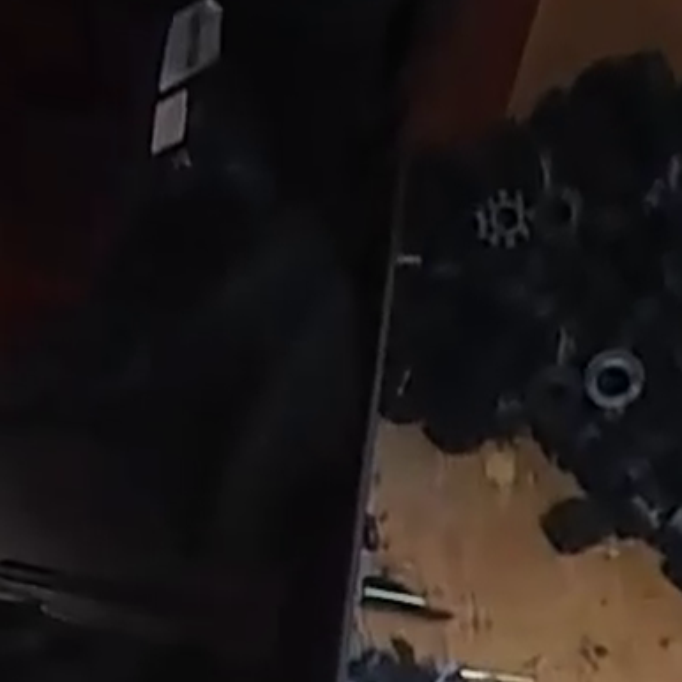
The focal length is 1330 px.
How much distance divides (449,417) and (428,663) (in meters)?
0.093

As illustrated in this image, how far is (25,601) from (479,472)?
2.988ft

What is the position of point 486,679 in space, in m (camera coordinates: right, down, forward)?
(0.043, 0.100, 0.390)

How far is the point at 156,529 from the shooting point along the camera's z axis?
126.1cm

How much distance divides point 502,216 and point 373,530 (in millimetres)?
126

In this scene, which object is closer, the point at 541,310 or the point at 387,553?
the point at 387,553

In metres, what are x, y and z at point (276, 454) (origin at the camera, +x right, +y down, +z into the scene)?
(-0.057, 0.100, 1.155)

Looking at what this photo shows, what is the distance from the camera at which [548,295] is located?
46.6 centimetres

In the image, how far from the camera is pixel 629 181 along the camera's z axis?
0.470m

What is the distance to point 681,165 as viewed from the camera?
46.9cm

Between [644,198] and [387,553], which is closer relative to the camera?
[387,553]

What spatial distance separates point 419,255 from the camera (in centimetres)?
48.3

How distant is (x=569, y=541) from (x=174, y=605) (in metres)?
0.891

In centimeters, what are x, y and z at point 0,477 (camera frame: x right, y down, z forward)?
(-35.3, 14.2, 134.7)

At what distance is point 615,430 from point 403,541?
0.082 m

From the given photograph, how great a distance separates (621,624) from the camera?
0.412 meters

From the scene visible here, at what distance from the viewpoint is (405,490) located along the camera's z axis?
0.437 metres

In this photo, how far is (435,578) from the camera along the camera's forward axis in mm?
408

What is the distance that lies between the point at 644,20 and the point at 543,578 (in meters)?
0.203

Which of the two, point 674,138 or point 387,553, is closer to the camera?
point 387,553

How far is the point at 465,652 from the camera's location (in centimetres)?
39.8
